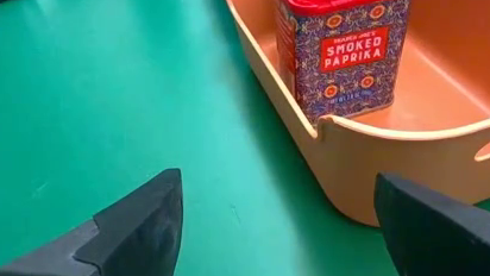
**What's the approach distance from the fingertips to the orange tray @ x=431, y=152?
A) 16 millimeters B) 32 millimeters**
A)

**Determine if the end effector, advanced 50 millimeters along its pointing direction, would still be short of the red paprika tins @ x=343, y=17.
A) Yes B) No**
A)

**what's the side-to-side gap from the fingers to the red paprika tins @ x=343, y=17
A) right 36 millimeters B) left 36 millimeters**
A)

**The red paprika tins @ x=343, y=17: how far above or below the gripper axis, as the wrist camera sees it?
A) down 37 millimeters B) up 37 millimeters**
B)

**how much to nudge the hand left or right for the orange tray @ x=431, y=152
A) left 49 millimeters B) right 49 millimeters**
B)

